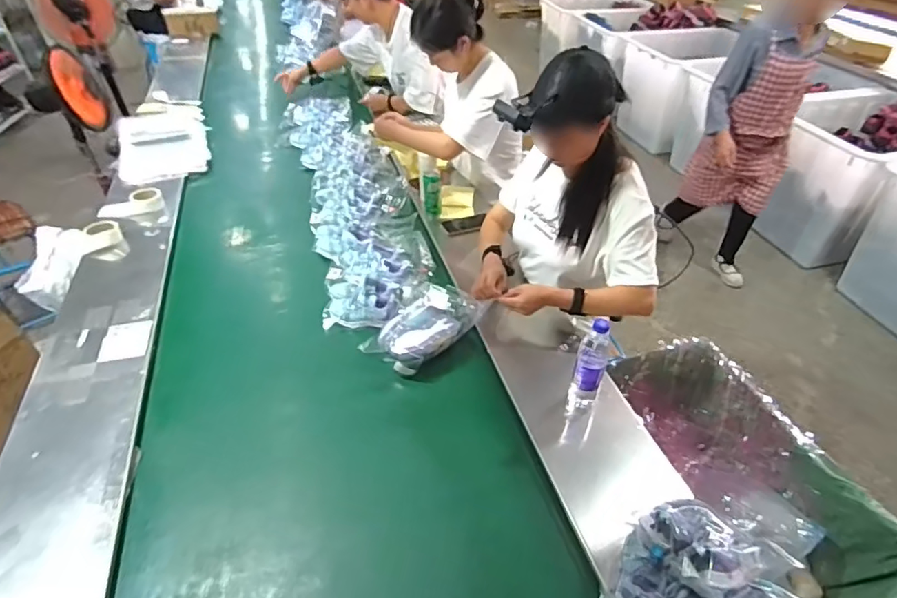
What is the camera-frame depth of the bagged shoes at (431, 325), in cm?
132.5
